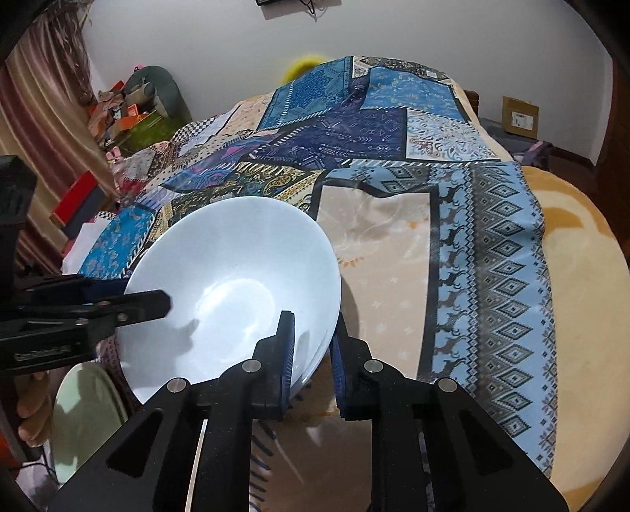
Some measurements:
Need depth of the surface at x=263, y=383 from the camera.

~7.1 centimeters

Find the depth of the surface at x=186, y=204.

~25.7 centimeters

patchwork bedspread visible? (Y/N)

Y

